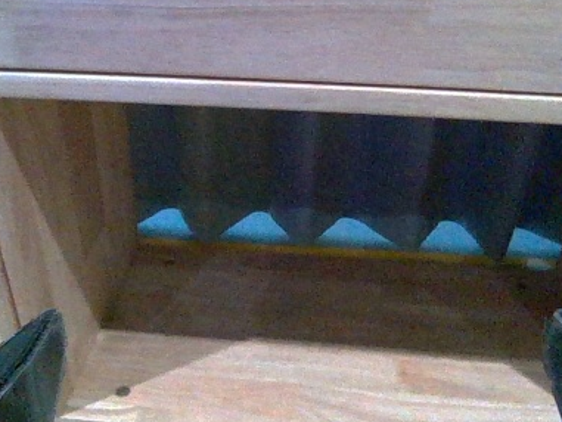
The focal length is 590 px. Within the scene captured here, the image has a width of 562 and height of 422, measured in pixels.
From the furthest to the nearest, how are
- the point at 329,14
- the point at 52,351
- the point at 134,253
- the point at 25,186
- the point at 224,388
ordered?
the point at 134,253, the point at 224,388, the point at 25,186, the point at 329,14, the point at 52,351

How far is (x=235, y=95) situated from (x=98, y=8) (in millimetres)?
100

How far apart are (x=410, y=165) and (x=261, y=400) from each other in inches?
14.29

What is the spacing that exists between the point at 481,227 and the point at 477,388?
237 millimetres

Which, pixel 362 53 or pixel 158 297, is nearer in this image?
pixel 362 53

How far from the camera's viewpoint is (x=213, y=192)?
2.647 ft

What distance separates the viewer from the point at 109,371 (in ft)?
2.101

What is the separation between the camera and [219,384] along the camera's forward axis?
63.4 cm

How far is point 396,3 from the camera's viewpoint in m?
0.344

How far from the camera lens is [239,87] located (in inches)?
14.85

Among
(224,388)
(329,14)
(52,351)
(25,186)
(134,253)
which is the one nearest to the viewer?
(52,351)

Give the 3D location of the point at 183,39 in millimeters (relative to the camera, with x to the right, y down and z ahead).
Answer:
(-61, -107, 362)

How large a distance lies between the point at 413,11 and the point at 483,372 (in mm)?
461

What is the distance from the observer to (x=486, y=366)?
673 mm

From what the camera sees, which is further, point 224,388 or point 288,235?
point 288,235

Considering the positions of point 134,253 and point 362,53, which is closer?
point 362,53

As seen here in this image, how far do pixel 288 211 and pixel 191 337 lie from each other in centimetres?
23.1

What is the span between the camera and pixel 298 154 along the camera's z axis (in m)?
0.784

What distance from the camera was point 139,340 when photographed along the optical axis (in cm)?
67.9

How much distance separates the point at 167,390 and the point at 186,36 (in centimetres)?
40.4

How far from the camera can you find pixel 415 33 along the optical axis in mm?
353

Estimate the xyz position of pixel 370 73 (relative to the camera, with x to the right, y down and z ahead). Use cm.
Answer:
(5.6, -8.6, 36.9)

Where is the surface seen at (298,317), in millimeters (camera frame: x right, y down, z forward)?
(21, 132, 729)
